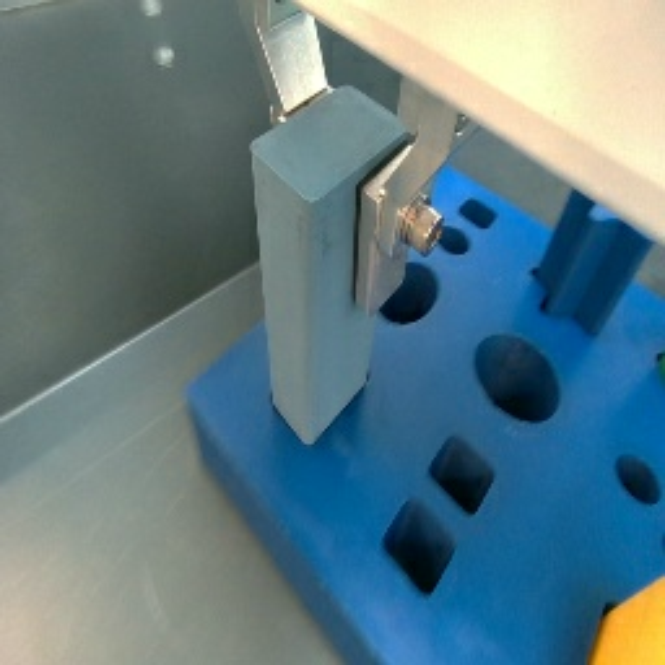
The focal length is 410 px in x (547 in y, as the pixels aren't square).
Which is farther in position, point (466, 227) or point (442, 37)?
point (466, 227)

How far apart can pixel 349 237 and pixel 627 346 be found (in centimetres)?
18.6

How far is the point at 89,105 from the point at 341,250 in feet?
0.579

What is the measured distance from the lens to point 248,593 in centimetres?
19.2

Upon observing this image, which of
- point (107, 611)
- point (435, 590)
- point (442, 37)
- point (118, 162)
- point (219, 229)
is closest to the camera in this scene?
point (442, 37)

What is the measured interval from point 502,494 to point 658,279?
20.8 centimetres

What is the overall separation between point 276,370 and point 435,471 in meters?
0.083

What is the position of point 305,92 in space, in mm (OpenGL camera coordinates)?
(-6, 57, -127)

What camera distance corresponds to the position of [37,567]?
193 mm

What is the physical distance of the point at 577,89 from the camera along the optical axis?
0.062 m

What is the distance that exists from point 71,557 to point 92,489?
27 millimetres

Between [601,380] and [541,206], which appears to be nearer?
[601,380]

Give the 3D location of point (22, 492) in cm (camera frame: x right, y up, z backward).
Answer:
(-16.0, -6.3, -21.1)

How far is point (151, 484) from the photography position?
0.217 meters

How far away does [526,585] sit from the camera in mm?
152

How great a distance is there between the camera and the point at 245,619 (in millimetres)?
187

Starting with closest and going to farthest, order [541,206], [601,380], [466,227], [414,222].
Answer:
[414,222] < [601,380] < [466,227] < [541,206]

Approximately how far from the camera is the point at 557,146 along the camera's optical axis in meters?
0.065

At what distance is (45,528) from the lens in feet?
0.665

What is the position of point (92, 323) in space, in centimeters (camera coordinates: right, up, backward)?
(-14.5, 0.4, -25.0)

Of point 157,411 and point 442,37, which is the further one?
point 157,411

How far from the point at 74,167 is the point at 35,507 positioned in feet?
0.450

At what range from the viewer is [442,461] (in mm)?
192
